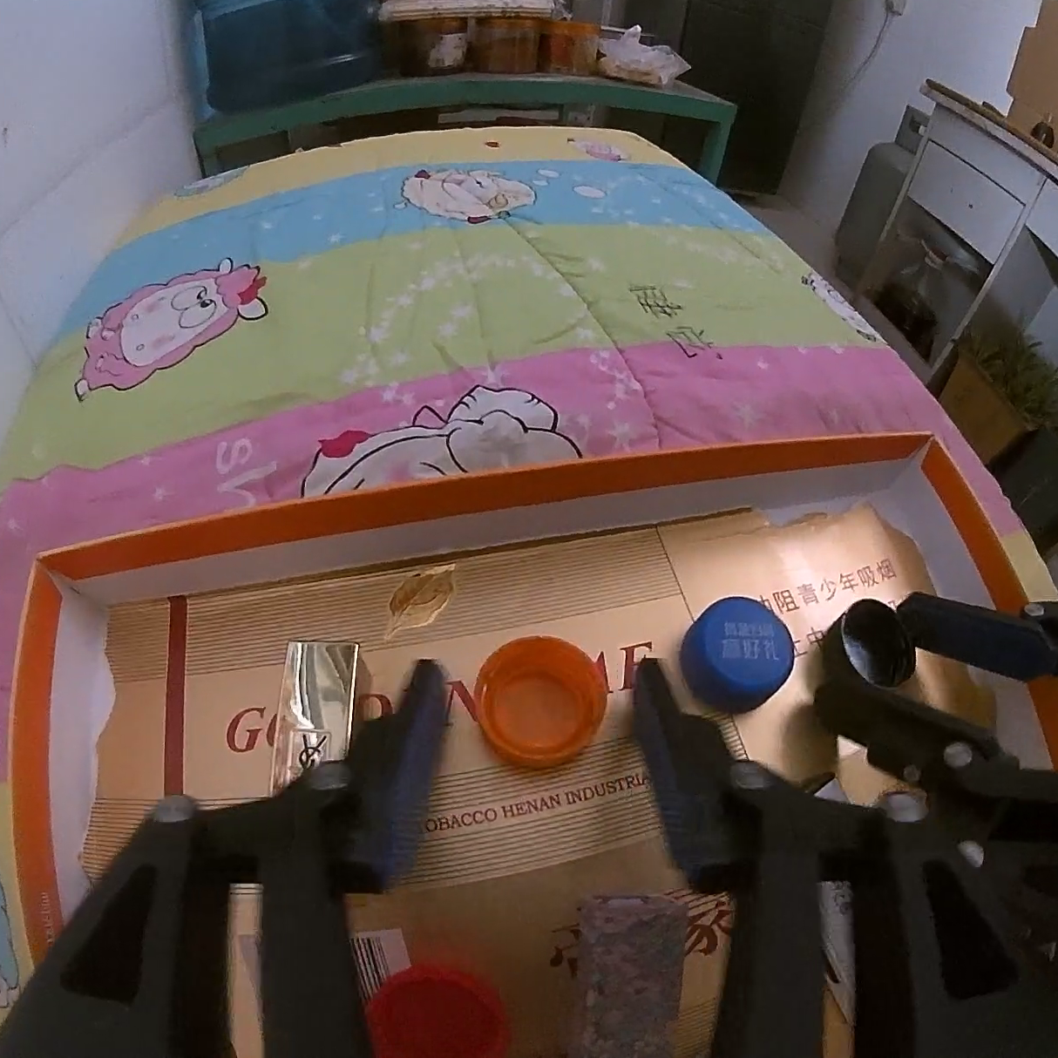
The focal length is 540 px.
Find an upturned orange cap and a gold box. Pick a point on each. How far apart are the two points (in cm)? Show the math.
Upturned orange cap: pixel (541, 701), depth ≈ 12.3 cm
Gold box: pixel (314, 701), depth ≈ 10.6 cm
Difference across the image ≈ 5.0 cm
Depth difference = 12.3 - 10.6 = 1.7 cm
Straight-line distance = √(difference across the image² + depth difference²) = √(5.0² + 1.7²) = 5.3 cm
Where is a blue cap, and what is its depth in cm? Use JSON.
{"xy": [739, 651], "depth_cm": 12.6}
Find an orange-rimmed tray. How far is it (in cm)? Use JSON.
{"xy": [979, 544], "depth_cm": 14.3}
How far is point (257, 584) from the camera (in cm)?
13.6
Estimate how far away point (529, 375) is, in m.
0.20
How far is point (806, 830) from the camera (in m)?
0.06
